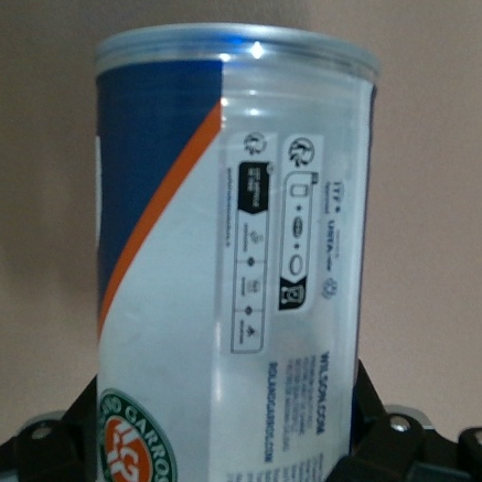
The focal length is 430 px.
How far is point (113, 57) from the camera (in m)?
0.097
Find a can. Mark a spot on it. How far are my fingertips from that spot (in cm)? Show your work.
Where the fingertips would meet: pixel (233, 374), depth: about 16.4 cm
Can: pixel (233, 126), depth: about 9.2 cm
Ahead = object depth - fingertip depth = 9.2 - 16.4 = -7.2 cm
Right of the fingertips: about 0.5 cm
Down from the fingertips: about -8.0 cm
Straight-line distance = sqrt(ahead^2 + right^2 + down^2) = sqrt((-7.2)^2 + 0.5^2 + (-8.0)^2) = 10.8 cm
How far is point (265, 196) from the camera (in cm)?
9.4
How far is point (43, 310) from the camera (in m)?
0.172
